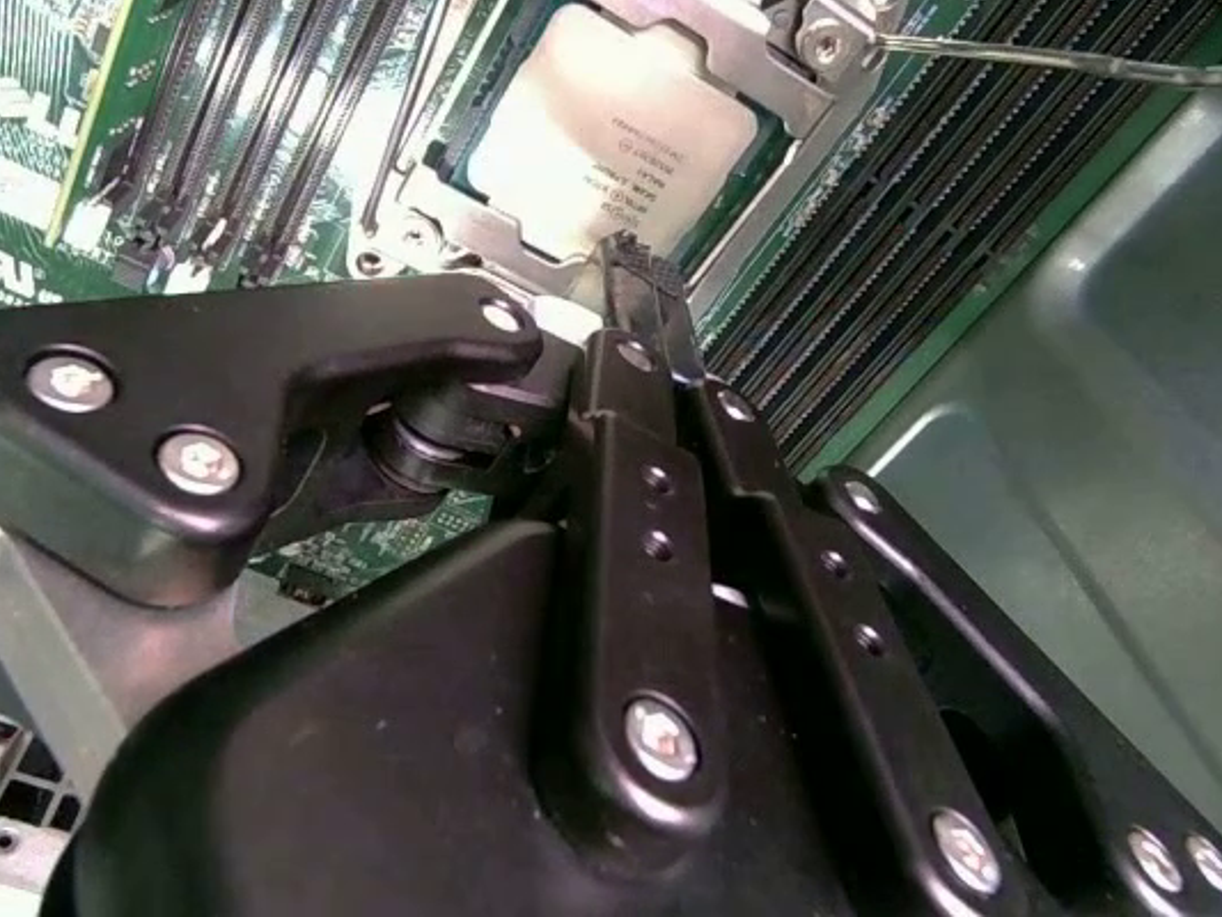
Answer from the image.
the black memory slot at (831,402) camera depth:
0.201 m
